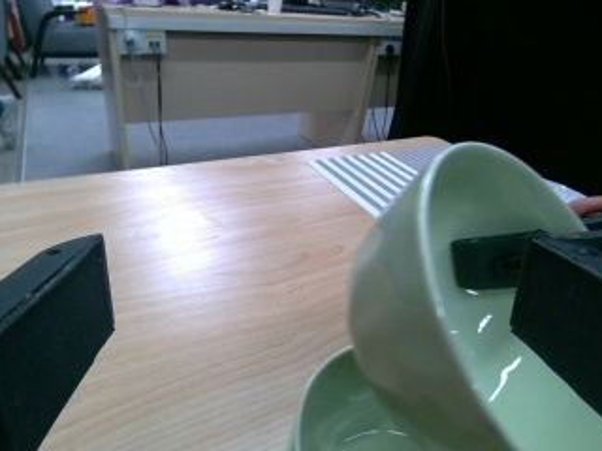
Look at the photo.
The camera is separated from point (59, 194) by 18.1 inches.
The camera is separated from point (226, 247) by 16.2 inches.
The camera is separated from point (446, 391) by 4.2 inches.
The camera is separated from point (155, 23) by 55.3 inches.
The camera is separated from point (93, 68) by 122.7 inches.
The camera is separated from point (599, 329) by 2.7 inches.
